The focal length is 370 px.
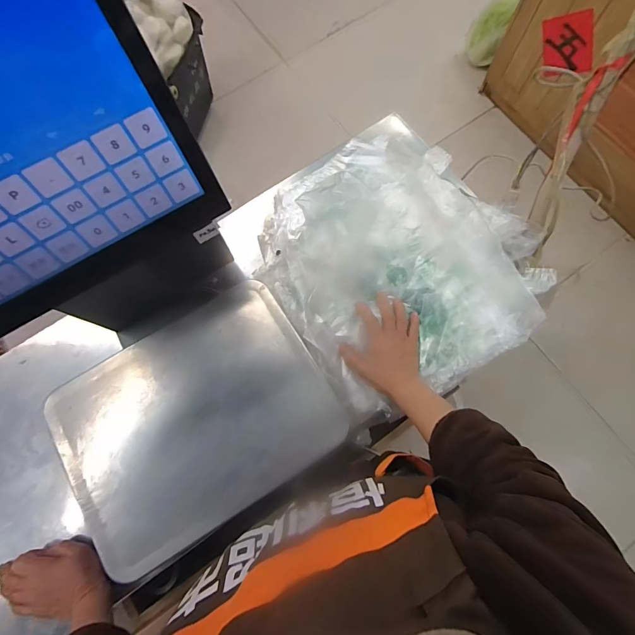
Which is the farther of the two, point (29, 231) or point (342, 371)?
point (342, 371)

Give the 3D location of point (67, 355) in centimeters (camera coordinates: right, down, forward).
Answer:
(-45.3, 6.9, 67.3)

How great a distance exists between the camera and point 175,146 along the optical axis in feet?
0.911

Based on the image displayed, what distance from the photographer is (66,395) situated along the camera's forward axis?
559mm

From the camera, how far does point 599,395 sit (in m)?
1.647

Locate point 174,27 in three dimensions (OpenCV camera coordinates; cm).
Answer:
(-53.7, -108.9, 139.5)

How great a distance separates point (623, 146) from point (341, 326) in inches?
61.09

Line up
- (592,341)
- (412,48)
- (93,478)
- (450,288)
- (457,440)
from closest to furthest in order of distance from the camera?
(457,440) → (93,478) → (450,288) → (592,341) → (412,48)

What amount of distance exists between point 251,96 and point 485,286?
2066mm

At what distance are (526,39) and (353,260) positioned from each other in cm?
154.8

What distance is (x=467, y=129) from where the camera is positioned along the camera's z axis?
1.764 meters

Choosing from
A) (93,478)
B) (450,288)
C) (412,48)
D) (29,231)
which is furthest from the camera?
(412,48)

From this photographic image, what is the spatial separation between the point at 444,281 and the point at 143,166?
508 millimetres

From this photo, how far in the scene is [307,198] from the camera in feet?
2.052

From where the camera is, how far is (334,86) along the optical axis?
6.834ft

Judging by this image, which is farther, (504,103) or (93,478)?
(504,103)

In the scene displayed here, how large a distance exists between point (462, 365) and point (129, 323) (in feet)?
1.893

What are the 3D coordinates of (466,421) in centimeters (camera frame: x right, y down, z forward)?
(18.3, 12.9, 45.8)

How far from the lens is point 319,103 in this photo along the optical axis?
2.137m

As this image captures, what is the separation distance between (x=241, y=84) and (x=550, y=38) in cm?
150.6

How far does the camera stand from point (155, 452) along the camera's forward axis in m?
0.566

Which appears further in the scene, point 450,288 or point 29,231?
point 450,288

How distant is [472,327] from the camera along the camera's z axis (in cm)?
60.1
